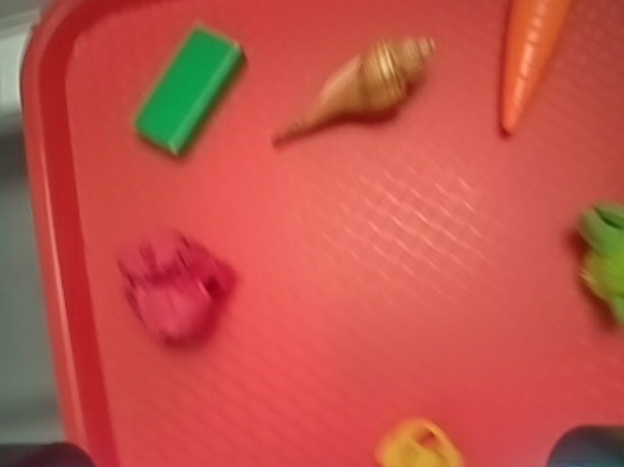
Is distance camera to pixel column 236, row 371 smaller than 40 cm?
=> yes
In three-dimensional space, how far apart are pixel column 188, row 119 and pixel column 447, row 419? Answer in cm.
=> 18.8 cm
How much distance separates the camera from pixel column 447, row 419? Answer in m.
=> 0.254 m
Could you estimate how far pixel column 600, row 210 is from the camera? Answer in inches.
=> 9.6 in
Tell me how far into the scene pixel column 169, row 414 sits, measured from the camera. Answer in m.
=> 0.266 m
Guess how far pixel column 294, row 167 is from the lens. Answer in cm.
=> 28.1 cm
